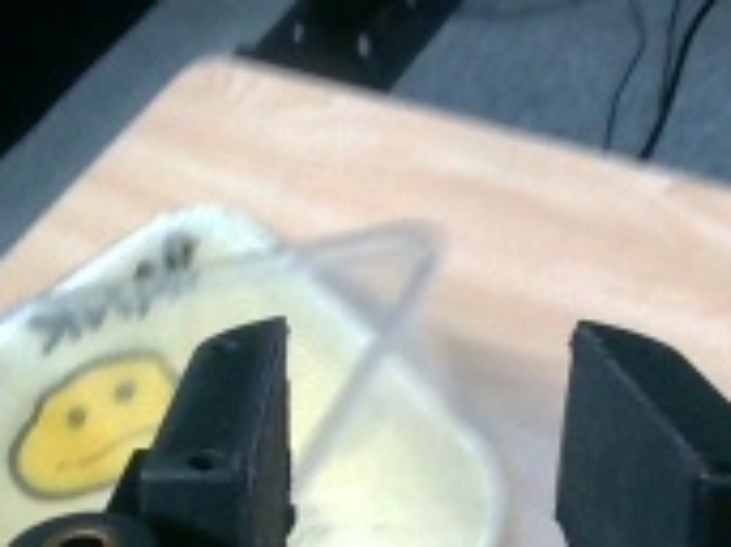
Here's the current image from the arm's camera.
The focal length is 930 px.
| the surface at (2,190) or the surface at (220,472) nearer camera | the surface at (220,472) |
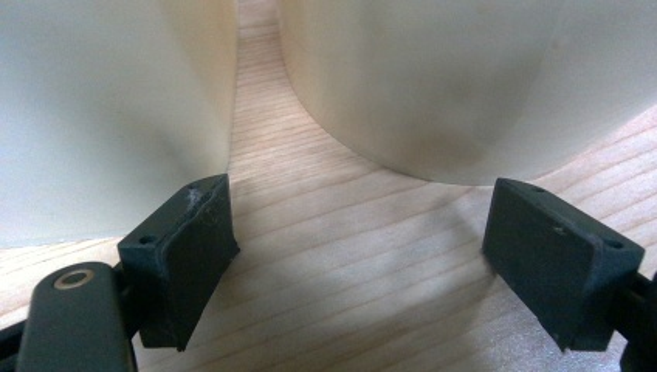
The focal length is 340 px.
| the bowl seen at (465,76) or the surface at (293,152) nearer camera | the bowl seen at (465,76) |
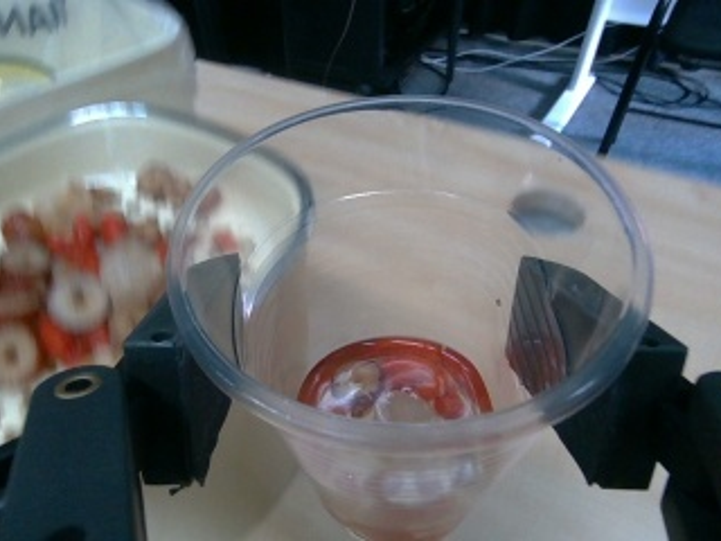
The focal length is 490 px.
| the surface at (514,59) or the surface at (672,355) nearer camera | the surface at (672,355) |
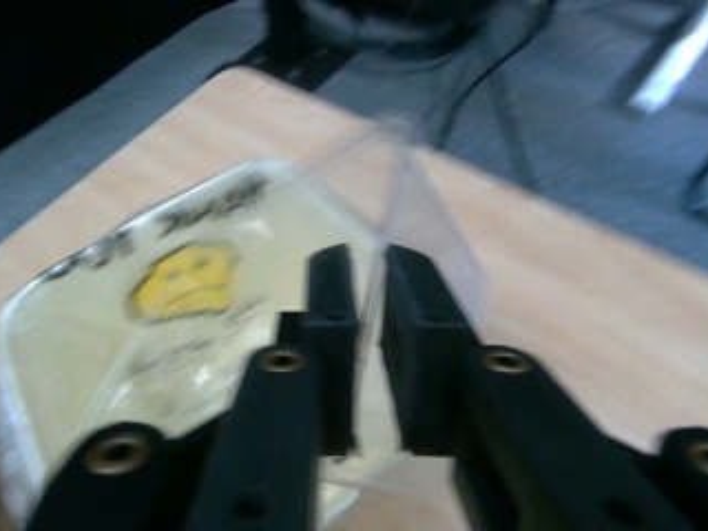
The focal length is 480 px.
| the yellow smiley label seen at (182,275) or the surface at (162,125) nearer camera | the yellow smiley label seen at (182,275) |
